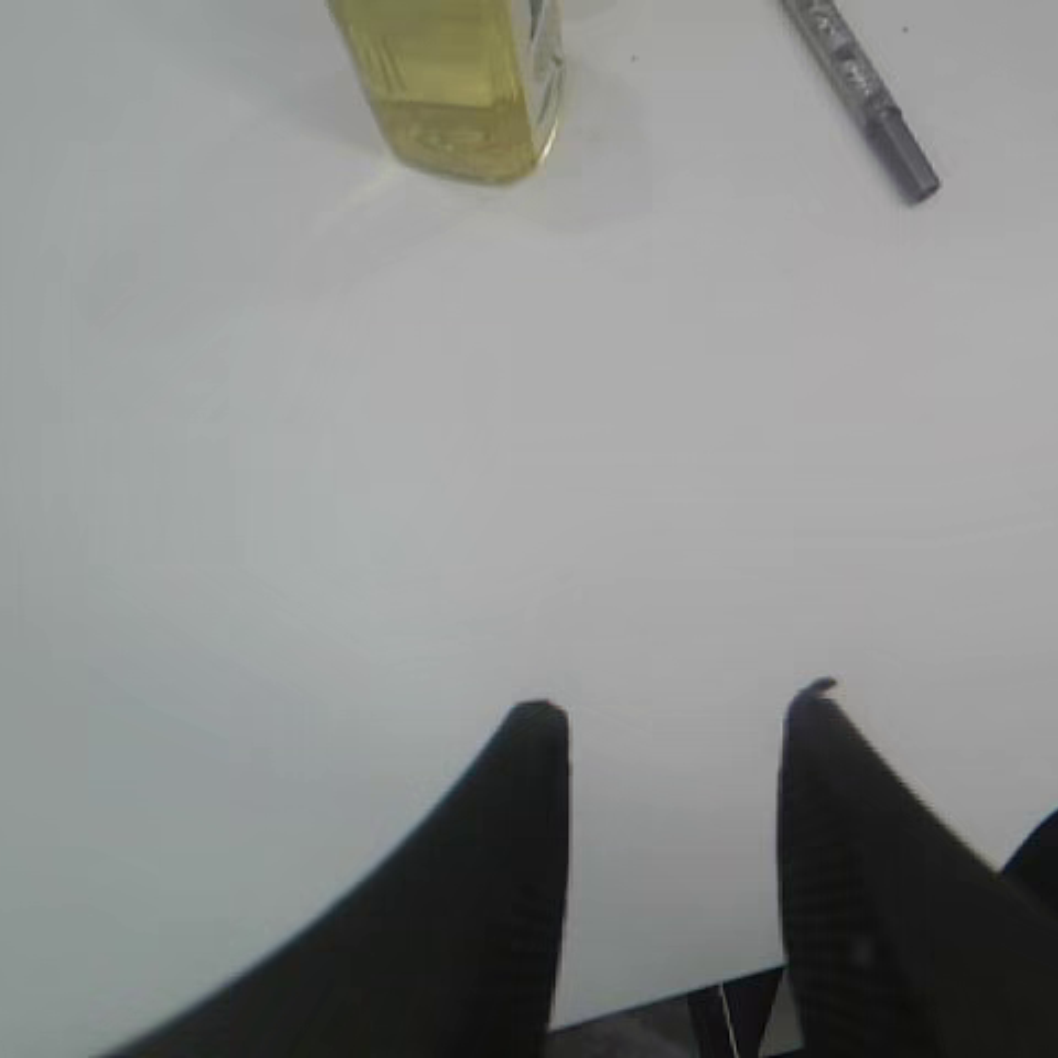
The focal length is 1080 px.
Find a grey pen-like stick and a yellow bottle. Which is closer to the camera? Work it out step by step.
Grey pen-like stick: at (862, 100), depth ≈ 38.5 cm
Yellow bottle: at (450, 76), depth ≈ 32.8 cm
Depths: 32.8 < 38.5
Closer to the camera: yellow bottle
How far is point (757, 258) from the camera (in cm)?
38.2
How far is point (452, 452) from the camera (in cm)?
36.5
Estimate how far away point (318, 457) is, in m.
0.363
